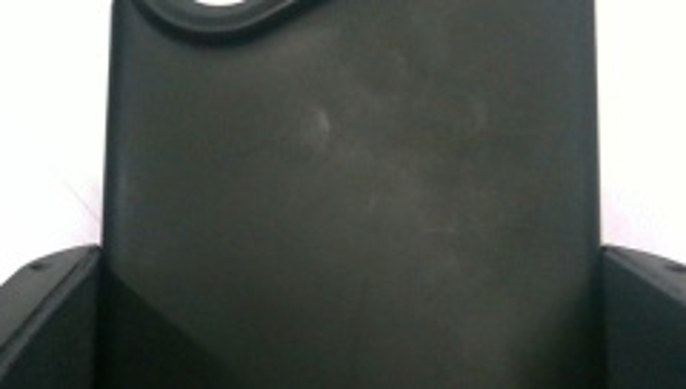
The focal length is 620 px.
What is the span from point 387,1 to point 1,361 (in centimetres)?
6.9

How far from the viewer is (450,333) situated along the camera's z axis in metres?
0.084

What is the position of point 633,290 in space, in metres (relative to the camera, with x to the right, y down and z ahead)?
(0.038, 0.013, 0.084)

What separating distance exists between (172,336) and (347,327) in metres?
0.023

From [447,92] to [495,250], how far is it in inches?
0.91

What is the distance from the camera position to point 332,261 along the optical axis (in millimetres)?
84

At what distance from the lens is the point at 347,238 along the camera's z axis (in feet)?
0.279

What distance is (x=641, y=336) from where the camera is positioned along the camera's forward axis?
8.2 cm

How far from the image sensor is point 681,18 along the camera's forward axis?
0.196m

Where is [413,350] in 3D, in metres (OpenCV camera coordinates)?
(0.009, 0.021, 0.083)

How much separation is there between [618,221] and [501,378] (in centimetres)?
10.1

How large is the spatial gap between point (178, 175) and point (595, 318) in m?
0.061

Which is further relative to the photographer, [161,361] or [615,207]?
[615,207]

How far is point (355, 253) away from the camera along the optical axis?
0.278 ft

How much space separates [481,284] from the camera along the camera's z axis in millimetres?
86

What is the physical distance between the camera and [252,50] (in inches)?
3.47

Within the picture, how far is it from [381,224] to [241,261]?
2.0 centimetres

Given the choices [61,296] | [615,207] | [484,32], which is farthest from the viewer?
[615,207]

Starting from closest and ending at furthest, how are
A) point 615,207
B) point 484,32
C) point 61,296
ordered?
point 61,296
point 484,32
point 615,207

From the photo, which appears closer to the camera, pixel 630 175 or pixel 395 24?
pixel 395 24

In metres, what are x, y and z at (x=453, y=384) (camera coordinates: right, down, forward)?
(0.015, 0.025, 0.082)

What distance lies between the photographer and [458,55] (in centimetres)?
9.2

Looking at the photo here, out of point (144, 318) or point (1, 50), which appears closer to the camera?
point (144, 318)
